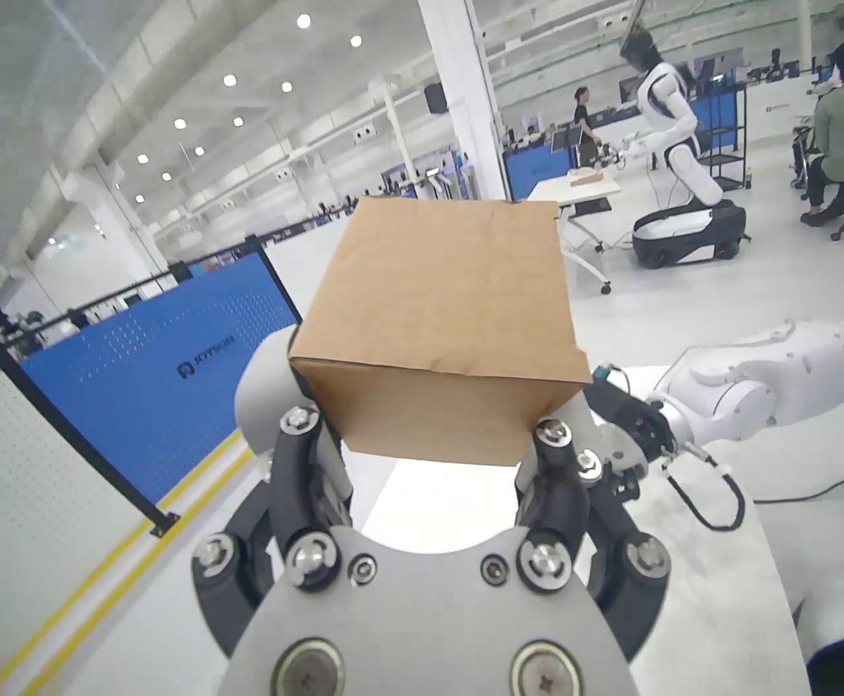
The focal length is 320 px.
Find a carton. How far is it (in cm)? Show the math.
Position in the image: (441, 328)
Endpoints: (300, 328), (574, 335)
Size in the image = sqrt((574 - 300)**2 + (335 - 328)**2) = 274 px
Real size ~ 7.5 cm
Depth = focal length * real size / size in the image = 320 * 7.5 / 274 = 8.8 cm
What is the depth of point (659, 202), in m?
3.318
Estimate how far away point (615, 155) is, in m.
2.001
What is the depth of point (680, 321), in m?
1.715
